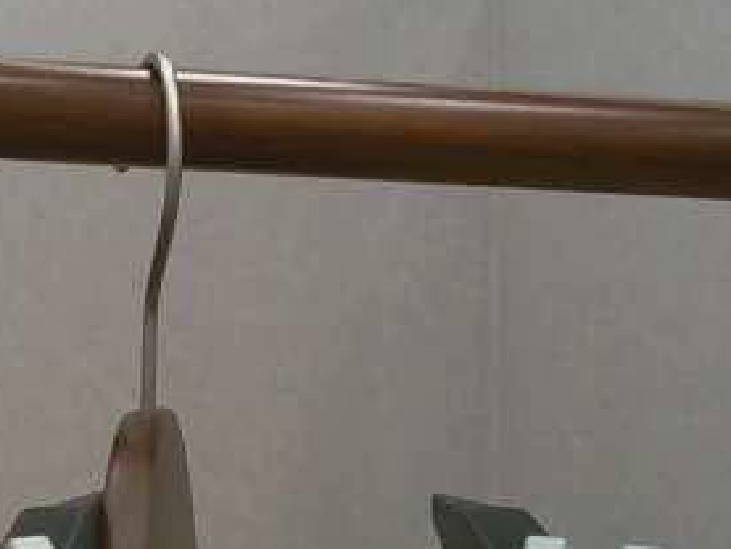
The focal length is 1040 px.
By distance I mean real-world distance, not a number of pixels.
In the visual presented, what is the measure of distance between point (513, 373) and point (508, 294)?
7.18 inches

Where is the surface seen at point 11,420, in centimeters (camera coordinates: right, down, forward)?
(-70.3, 29.3, 199.1)

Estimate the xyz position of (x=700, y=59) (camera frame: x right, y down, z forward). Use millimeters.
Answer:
(595, -386, 1961)

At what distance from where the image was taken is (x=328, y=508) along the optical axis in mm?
2315

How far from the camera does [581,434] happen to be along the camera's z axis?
2.189 meters

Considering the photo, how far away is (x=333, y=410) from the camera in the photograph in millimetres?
2323

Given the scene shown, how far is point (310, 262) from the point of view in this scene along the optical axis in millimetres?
2299

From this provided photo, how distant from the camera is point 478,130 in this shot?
253 mm

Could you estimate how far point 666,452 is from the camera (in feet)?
6.487

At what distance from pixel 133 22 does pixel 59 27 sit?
0.157m

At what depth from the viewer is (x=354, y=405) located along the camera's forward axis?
2.348m

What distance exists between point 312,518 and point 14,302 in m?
0.814

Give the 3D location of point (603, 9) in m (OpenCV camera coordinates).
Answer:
(0.478, -0.542, 2.206)

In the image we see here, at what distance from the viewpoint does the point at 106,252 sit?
6.850 feet

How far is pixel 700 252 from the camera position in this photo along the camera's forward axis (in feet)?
6.344

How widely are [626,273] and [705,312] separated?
0.216 metres

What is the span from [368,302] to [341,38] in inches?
23.47
